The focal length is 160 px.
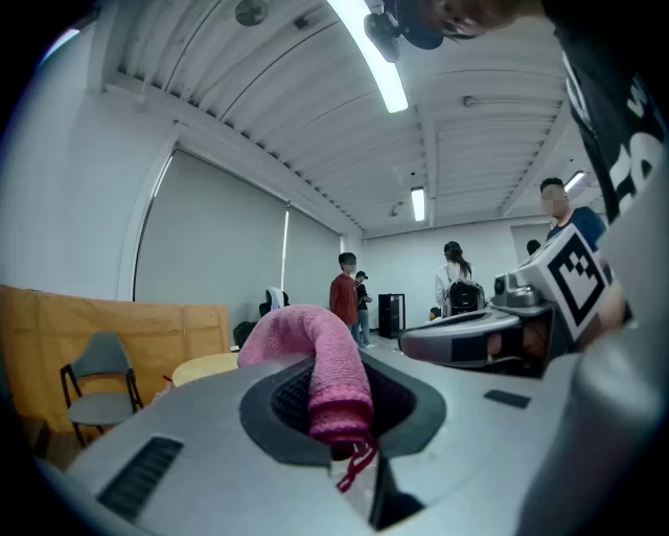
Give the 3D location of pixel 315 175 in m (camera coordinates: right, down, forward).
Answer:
(-0.325, -1.482, 2.258)

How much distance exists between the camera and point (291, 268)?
2.41 m

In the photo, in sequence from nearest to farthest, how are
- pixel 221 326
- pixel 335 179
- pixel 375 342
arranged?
pixel 221 326, pixel 335 179, pixel 375 342

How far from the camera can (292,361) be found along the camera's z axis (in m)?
0.08

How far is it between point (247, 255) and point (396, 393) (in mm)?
2091

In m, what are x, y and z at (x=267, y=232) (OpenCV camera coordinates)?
(-0.967, -0.507, 2.076)

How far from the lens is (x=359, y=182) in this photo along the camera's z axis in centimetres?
242.8

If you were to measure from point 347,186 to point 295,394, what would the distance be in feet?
9.52

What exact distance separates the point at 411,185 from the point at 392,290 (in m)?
2.48

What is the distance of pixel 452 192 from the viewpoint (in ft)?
7.78

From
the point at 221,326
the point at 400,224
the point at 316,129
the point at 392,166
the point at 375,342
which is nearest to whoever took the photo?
the point at 221,326

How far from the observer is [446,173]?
1948mm

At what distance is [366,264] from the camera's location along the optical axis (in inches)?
169.98

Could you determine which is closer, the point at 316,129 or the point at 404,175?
the point at 316,129

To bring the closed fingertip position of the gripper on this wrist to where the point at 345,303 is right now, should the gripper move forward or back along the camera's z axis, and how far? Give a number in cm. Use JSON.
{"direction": "forward", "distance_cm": 178.8}

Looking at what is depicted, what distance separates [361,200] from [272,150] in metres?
1.85

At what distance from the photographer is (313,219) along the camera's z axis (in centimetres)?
297.3

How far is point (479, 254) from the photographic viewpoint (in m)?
2.88

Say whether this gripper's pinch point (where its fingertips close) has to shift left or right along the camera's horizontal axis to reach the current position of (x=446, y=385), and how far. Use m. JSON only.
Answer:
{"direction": "right", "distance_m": 0.041}

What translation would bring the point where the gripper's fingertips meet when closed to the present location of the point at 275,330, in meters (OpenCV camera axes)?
(-0.056, -0.004, 0.006)

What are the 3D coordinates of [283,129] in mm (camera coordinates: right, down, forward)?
(-602, -1623, 1417)

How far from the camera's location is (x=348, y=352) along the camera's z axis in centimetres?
8.0

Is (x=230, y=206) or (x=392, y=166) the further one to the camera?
(x=392, y=166)

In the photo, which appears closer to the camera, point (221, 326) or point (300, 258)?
point (221, 326)

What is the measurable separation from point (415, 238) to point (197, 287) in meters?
4.35

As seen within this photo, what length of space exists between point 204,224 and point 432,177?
297.4 cm

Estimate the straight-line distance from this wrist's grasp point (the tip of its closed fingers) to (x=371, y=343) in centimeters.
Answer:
328.8
